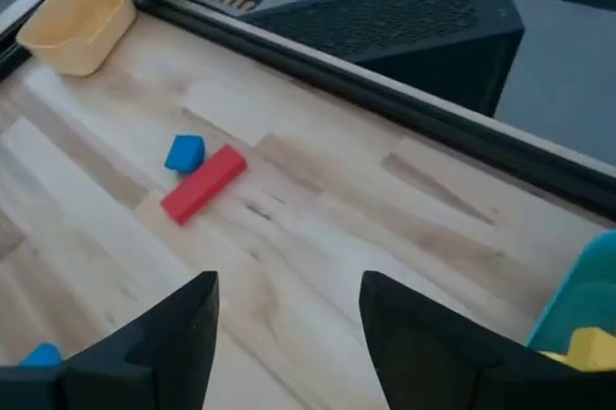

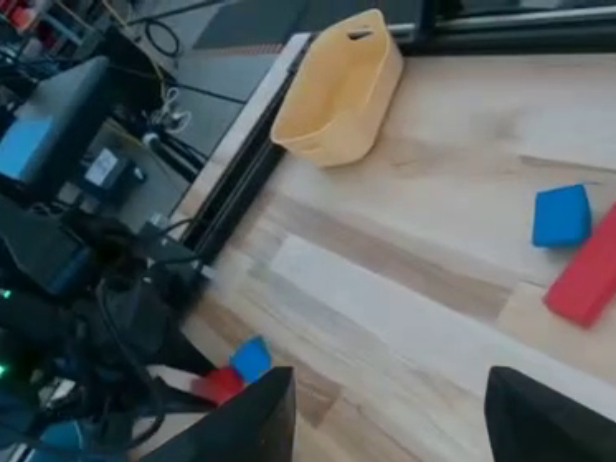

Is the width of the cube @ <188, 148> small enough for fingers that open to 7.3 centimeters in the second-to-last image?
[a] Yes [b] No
a
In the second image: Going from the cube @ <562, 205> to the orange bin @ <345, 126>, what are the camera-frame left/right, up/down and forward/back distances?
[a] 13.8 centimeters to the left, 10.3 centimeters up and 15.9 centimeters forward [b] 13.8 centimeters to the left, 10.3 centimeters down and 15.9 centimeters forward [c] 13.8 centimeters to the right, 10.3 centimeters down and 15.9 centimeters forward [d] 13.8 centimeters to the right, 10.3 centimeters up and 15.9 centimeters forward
a
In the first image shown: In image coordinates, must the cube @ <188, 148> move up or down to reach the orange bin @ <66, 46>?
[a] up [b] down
a
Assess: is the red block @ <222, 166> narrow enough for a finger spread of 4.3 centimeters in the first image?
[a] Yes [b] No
a
